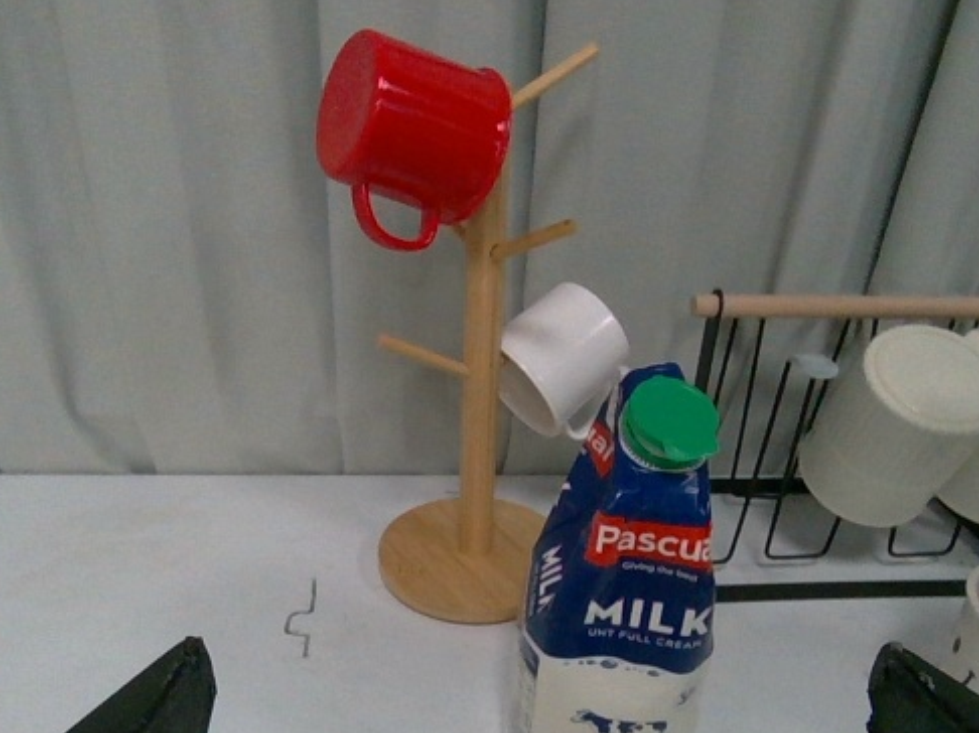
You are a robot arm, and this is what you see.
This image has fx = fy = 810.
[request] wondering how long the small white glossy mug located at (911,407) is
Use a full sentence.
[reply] At full length, the small white glossy mug located at (911,407) measures close to 12.5 cm.
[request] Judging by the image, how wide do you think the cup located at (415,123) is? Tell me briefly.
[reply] The cup located at (415,123) is roughly 8.9 cm across.
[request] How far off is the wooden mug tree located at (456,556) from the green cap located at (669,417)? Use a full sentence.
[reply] From the green cap located at (669,417) to the wooden mug tree located at (456,556) it is 27.5 cm.
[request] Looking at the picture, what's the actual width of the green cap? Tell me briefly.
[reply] For the green cap, the width is 3.1 cm.
